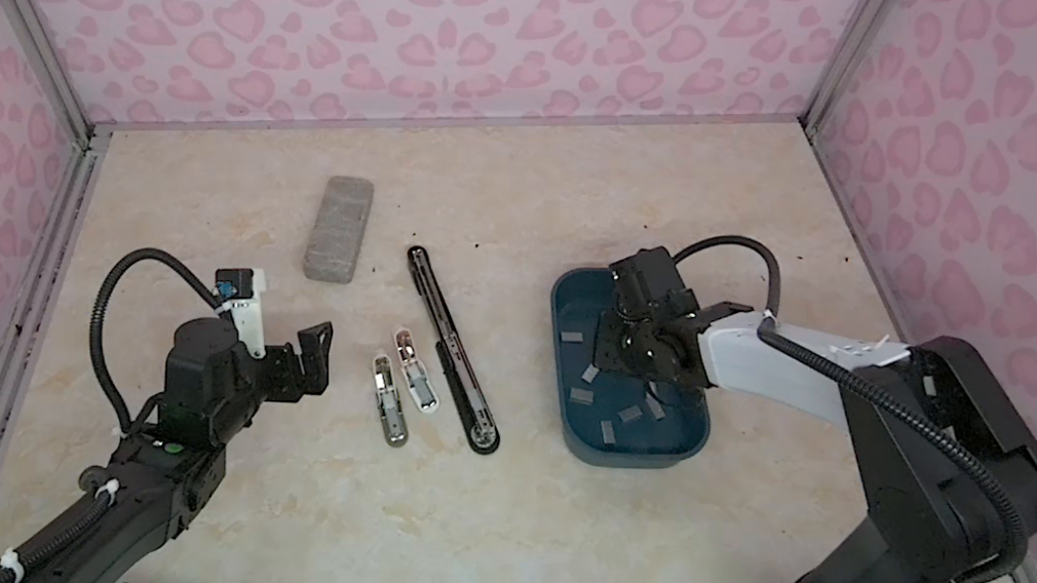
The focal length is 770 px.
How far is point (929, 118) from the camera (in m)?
1.01
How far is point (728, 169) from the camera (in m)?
1.19
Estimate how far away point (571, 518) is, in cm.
84.8
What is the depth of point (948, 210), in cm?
99.3
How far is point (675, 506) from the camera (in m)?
0.85
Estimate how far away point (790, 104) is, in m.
1.25
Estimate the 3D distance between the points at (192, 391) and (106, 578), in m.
0.16
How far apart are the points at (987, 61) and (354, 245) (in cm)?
81.0
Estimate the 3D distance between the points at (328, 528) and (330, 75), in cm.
65.5
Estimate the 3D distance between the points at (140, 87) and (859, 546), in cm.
108.8
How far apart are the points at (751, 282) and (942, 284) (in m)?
0.23
